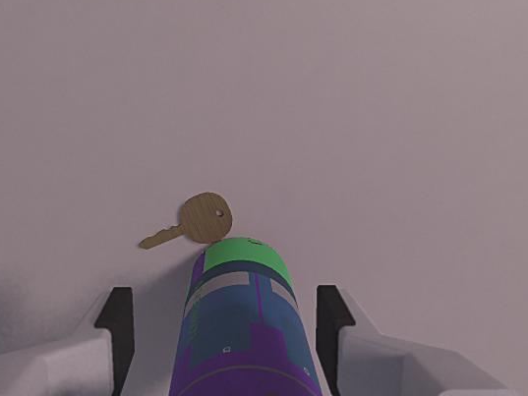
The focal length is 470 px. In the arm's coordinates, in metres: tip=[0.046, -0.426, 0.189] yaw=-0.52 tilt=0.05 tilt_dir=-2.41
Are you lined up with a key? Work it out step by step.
Key: pixel (197, 221)
Going straight down, the gripper lands at: (226, 206)
Gap right in the picture: about -0.015 m
Gap up in the picture: about -0.008 m
Picture right, in the arm's axes = (cos(yaw), sin(yaw)) = (cos(-0.52), sin(-0.52)) = (0.868, -0.497)
Picture up, in the arm's axes = (-sin(yaw), cos(yaw)) = (0.497, 0.868)
Move = gap right * picture right + gap up * picture up = -0.015 * (0.868, -0.497) + (-0.008) * (0.497, 0.868) = (-0.017, 0.001) m
Target = tip + move = (0.046, -0.426) + (-0.017, 0.001) = (0.029, -0.425) m
Distance to move = sqrt((-0.017)^2 + 0.001^2) = 0.017 m
Lined up (within 0.02 m)? 0.017 < 0.02, so yes
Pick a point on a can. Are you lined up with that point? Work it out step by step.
Can: pixel (242, 327)
Going straight down, the gripper lands at: (226, 206)
Gap right in the picture: about 0.006 m
Gap up in the picture: about -0.016 m
Picture right, in the arm's axes = (cos(yaw), sin(yaw)) = (cos(-0.52), sin(-0.52)) = (0.868, -0.497)
Picture up, in the arm's axes = (-sin(yaw), cos(yaw)) = (0.497, 0.868)
Move = gap right * picture right + gap up * picture up = 0.006 * (0.868, -0.497) + (-0.016) * (0.497, 0.868) = (-0.003, -0.017) m
Target = tip + move = (0.046, -0.426) + (-0.003, -0.017) = (0.043, -0.443) m
Distance to move = sqrt((-0.003)^2 + (-0.017)^2) = 0.017 m
Lined up (within 0.02 m)? 0.017 < 0.02, so yes
